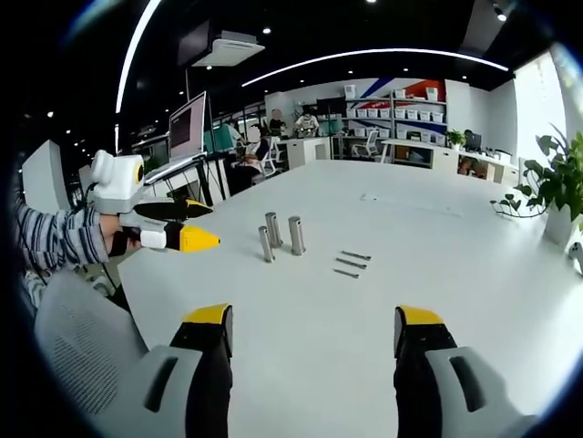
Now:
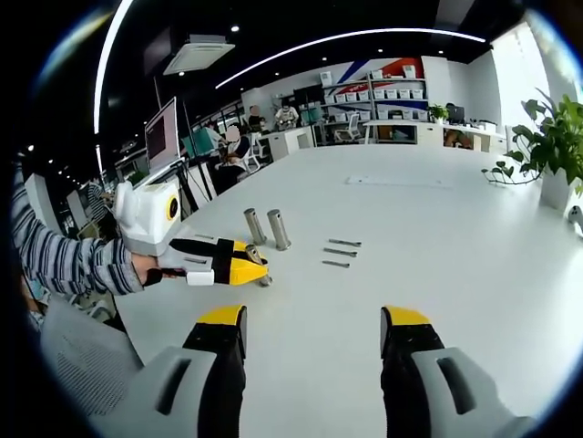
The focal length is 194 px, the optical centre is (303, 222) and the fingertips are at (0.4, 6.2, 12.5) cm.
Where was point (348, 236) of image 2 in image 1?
[359, 250]
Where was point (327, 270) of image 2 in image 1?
[338, 279]
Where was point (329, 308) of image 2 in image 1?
[337, 313]
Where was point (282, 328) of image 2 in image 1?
[292, 328]
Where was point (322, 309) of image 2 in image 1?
[331, 313]
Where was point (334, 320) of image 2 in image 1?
[342, 324]
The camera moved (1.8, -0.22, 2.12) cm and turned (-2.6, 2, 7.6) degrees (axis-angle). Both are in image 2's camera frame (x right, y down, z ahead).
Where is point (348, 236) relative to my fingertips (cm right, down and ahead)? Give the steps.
In image 1: (359, 250)
Lens distortion: small
Corrected for the turn = (359, 250) rotated by (2.6, -2, -7.6) degrees = (354, 234)
Shift in x = 354 - 348 = 6 px, too small to triangulate
Depth by eye ~ 30.4 cm
Right of the camera = (x - centre x) * depth / focal length = (348 - 303) * 30.4 / 194 = 7.1 cm
Down from the camera = (y - centre y) * depth / focal length = (236 - 222) * 30.4 / 194 = 2.2 cm
Offset = (right, down, depth) - fingertips = (7.1, 2.2, 30.4) - (0.4, 6.2, 12.5) = (6.7, -4.0, 17.9) cm
Between the fingers? no
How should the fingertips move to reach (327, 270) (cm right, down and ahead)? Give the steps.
In image 1: (338, 279)
Lens distortion: too large to triangulate
Depth by eye ~ 25.0 cm
Right of the camera ~ 3.2 cm
Down from the camera ~ 6.3 cm
Offset = (right, down, depth) - fingertips = (3.2, 6.3, 25.0) - (0.4, 6.2, 12.5) = (2.8, 0.1, 12.5) cm
Between the fingers? no
